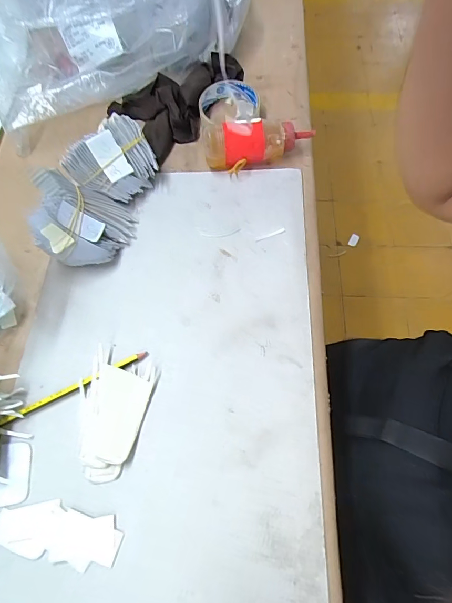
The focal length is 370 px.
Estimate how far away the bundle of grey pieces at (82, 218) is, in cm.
42.2
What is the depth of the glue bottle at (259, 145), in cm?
46.5
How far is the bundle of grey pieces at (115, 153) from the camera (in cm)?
45.7
